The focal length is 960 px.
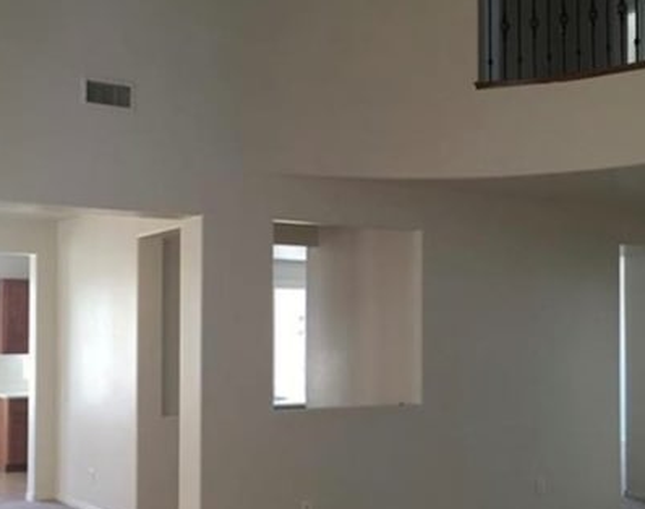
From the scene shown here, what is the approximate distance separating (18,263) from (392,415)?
19.4 feet

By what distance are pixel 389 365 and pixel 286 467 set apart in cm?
133

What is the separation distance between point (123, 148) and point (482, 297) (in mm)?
2817

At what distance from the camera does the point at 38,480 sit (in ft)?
28.1

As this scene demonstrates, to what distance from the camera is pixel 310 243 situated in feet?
25.4

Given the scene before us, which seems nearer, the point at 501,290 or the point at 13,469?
the point at 501,290

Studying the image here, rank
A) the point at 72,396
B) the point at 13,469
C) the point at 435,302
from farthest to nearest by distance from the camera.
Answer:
1. the point at 13,469
2. the point at 72,396
3. the point at 435,302

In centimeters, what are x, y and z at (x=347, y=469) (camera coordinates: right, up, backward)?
(17, -145, -645)

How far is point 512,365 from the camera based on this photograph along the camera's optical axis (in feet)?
23.4

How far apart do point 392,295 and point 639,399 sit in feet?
9.62

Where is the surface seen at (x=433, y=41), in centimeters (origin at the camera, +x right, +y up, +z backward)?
(74, 141, -640)

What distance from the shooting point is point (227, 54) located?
6.18 meters

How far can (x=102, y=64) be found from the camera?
5766 mm

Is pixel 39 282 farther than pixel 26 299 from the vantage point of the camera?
No

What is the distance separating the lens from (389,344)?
23.6 feet

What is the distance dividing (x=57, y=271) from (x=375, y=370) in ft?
10.4

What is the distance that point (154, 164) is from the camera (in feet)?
19.4

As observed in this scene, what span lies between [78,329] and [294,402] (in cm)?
261

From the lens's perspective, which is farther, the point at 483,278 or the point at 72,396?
the point at 72,396

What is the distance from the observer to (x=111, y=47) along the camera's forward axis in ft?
19.0

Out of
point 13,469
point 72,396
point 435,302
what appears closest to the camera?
point 435,302

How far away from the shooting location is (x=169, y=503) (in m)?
7.31

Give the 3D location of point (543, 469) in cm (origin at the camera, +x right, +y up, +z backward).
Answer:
(168, -164, -723)
